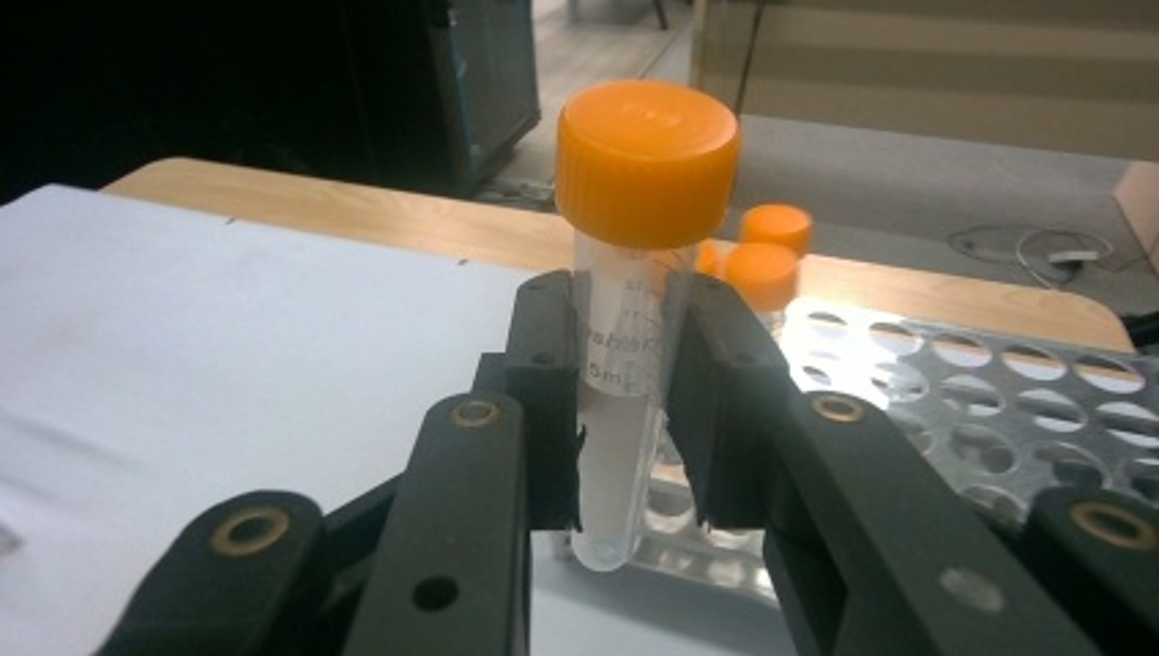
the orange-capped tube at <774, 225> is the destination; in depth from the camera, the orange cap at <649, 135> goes farther
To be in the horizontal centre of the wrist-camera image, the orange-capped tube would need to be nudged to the left.
